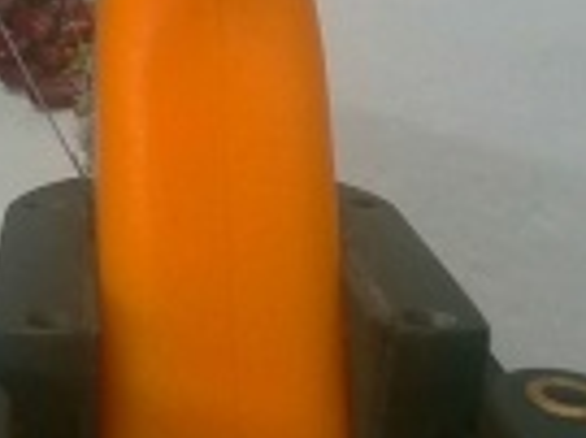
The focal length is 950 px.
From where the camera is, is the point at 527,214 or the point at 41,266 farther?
the point at 527,214

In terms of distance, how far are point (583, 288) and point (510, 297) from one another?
0.040 feet

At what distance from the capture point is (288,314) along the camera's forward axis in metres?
0.082

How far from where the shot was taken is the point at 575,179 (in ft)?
0.626

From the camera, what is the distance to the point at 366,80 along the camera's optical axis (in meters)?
0.216

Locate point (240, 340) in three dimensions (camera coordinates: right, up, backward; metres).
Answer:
(-0.005, -0.010, -0.081)

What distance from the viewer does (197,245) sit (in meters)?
0.079

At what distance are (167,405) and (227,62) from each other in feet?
0.095

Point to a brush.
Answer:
(223, 179)

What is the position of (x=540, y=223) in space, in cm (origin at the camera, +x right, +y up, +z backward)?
(4.5, -0.1, -18.7)

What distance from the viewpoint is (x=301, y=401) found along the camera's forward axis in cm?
8.2

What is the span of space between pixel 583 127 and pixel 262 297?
132mm

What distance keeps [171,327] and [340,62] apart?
149 millimetres

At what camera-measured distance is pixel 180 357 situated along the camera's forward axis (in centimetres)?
8.0

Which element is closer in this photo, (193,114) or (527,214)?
(193,114)

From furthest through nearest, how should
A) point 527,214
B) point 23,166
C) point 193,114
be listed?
point 23,166, point 527,214, point 193,114

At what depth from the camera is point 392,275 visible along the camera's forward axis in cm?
8.8

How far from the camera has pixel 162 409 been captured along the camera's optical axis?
0.079 meters
